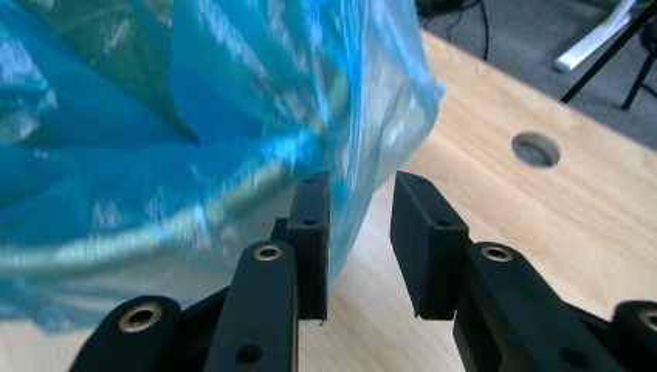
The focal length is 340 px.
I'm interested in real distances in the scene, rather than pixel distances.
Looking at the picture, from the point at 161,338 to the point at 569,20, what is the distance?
1.972m

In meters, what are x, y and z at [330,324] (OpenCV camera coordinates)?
(0.002, 0.113, 0.274)

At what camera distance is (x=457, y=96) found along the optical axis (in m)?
0.409

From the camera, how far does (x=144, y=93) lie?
223 mm

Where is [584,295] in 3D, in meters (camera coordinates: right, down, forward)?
(0.216, 0.092, 0.280)

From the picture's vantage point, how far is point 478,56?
1388mm

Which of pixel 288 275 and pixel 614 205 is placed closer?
pixel 288 275

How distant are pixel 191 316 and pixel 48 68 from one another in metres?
0.212

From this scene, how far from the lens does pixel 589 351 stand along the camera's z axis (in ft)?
0.149

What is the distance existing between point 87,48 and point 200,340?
0.748 ft

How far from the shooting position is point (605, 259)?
0.970 feet

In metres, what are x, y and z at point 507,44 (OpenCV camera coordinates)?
(0.764, -0.602, 1.423)

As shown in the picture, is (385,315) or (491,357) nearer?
(491,357)

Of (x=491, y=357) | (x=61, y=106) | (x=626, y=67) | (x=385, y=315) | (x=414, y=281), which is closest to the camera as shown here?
(x=491, y=357)

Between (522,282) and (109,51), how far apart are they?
0.255 meters

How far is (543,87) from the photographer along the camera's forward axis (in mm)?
1274

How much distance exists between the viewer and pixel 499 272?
0.206ft

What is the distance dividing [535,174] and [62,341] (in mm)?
459

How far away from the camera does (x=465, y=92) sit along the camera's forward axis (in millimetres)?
413

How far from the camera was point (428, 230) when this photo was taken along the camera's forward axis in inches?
2.88

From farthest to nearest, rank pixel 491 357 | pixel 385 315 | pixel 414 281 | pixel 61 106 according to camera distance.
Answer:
pixel 385 315, pixel 61 106, pixel 414 281, pixel 491 357

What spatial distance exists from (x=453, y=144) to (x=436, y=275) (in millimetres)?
322

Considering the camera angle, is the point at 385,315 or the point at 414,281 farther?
the point at 385,315
